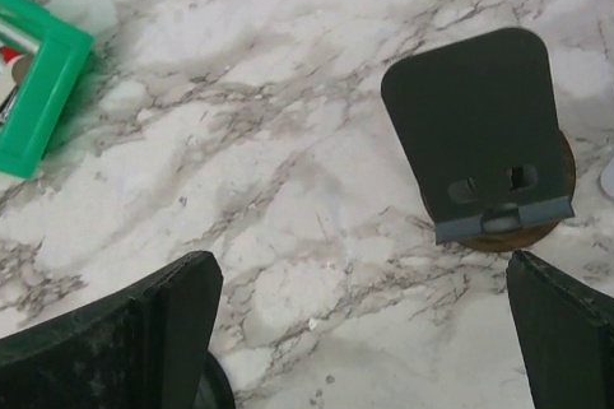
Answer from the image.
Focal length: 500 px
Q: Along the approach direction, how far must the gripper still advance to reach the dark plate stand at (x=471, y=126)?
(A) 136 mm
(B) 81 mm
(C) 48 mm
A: B
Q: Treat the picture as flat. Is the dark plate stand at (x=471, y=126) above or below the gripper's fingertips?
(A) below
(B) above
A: B
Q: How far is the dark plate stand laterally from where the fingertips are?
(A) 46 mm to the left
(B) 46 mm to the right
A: B
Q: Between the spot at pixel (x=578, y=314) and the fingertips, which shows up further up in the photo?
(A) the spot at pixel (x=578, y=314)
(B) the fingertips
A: B
